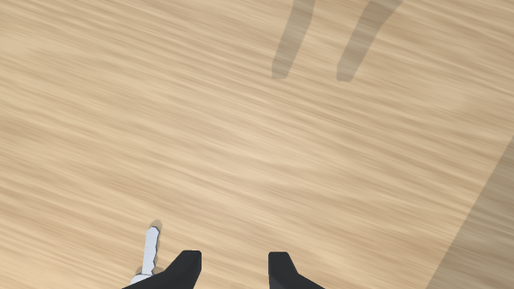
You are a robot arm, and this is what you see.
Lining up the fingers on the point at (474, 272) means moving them 6.2 in to the right and 1.3 in down.
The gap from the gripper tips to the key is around 3.6 in.
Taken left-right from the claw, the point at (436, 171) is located 5.3 in to the right.
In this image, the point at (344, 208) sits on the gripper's right.
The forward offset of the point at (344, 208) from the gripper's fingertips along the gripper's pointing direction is 2.4 in.
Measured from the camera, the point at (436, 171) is 7.3 in away.
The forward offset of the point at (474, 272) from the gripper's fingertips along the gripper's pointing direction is 2.3 in.
